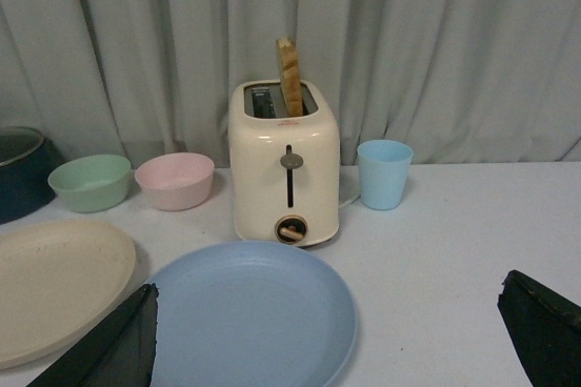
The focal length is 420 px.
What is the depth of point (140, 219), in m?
0.603
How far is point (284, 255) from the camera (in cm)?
49.0
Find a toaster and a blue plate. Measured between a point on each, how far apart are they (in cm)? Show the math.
Toaster: pixel (284, 158), depth ≈ 45.1 cm
Blue plate: pixel (257, 316), depth ≈ 43.2 cm
Gap in the image plane ≈ 16.7 cm
Depth gap = 45.1 - 43.2 = 1.9 cm
Distance = √(gap in the image plane² + depth gap²) = √(16.7² + 1.9²) = 16.8 cm
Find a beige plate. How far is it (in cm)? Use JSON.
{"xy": [22, 294], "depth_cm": 46.7}
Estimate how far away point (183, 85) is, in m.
0.626
